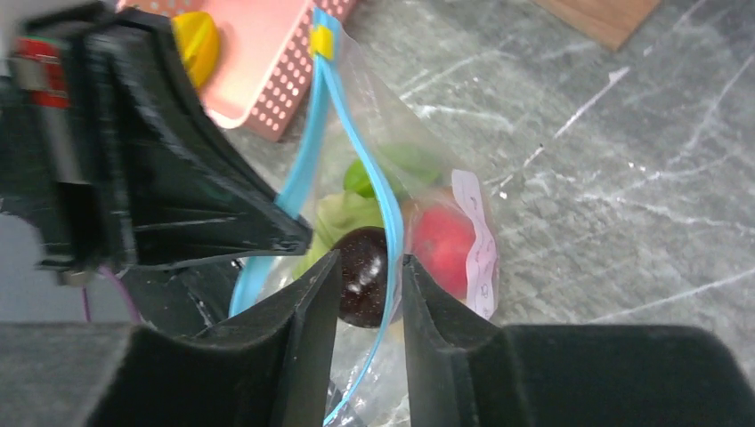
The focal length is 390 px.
What is the remaining forward travel for the fingers to reach the purple fruit at (x=361, y=277)?
~1.4 in
From the jaws, how far left or right is the purple fruit at (x=361, y=277)?
0.3 in to the left
